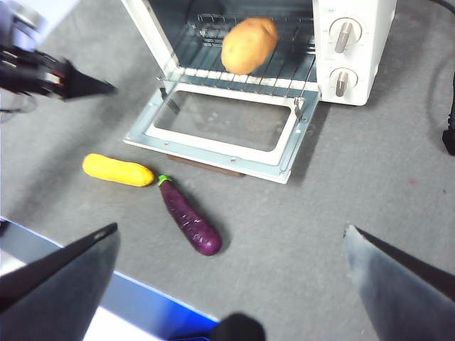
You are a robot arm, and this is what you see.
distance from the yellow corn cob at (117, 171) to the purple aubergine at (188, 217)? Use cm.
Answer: About 16.5 centimetres.
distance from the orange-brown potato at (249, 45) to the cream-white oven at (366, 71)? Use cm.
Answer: About 15.8 centimetres.
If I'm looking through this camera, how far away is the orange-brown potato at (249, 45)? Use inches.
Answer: Depth: 17.3 inches.
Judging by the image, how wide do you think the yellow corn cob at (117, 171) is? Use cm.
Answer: I'd say 3.7 centimetres.
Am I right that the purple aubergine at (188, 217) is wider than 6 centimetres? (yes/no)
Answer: no
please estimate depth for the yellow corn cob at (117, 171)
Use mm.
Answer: Approximately 524 millimetres.
